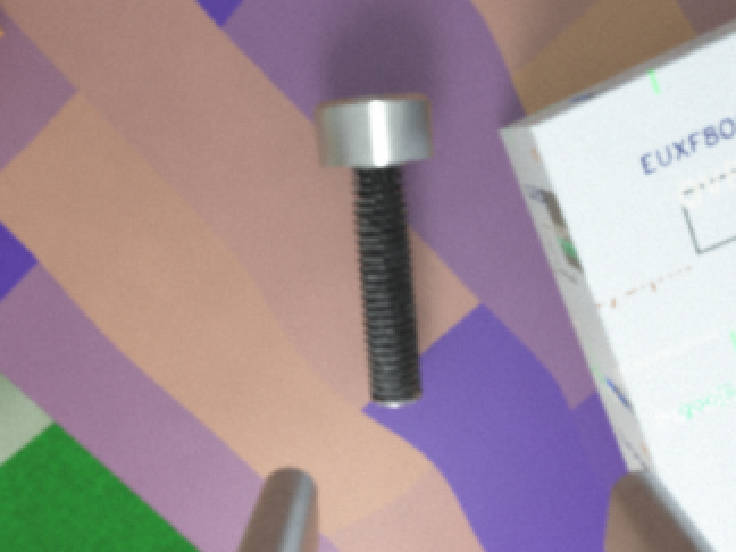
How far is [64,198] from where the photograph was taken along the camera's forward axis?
0.263 meters

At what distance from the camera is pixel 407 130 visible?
21.9 cm

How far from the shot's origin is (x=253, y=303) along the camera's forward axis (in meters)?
0.266

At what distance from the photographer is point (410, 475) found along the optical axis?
0.276 m

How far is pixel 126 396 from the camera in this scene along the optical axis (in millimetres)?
276

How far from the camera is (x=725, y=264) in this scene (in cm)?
18.9
